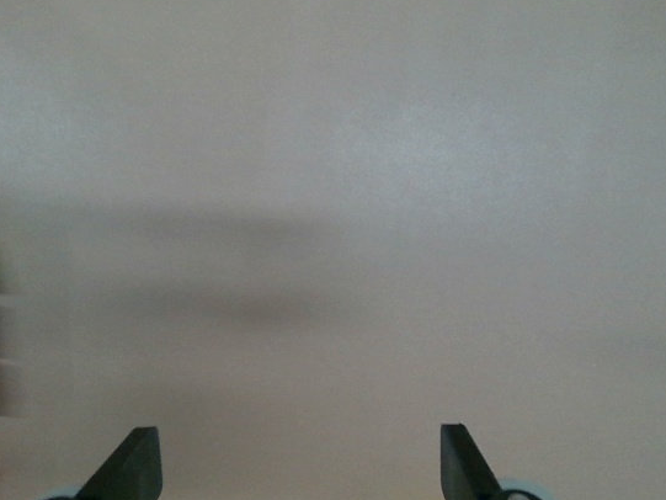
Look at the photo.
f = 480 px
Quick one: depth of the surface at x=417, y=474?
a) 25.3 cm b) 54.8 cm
b
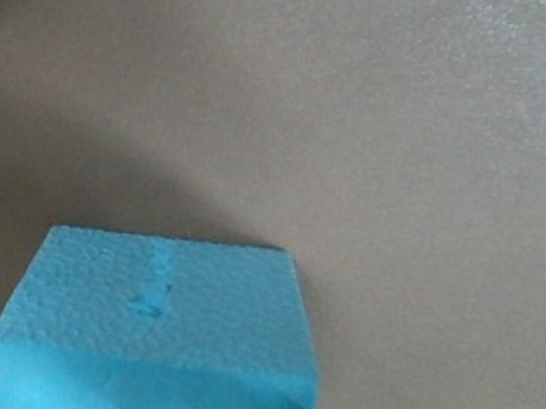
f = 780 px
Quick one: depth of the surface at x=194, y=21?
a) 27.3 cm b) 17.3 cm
b
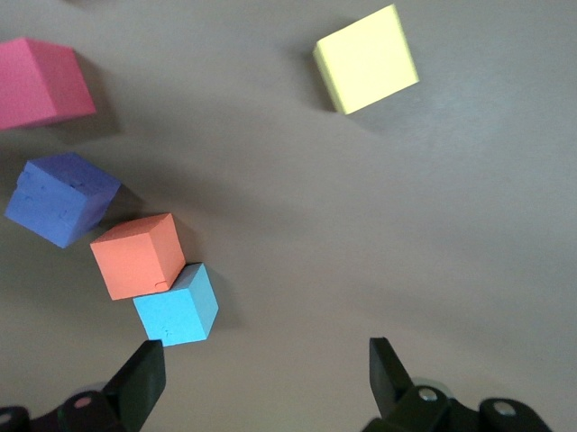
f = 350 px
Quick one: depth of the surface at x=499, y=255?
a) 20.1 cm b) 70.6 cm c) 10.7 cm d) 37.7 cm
d
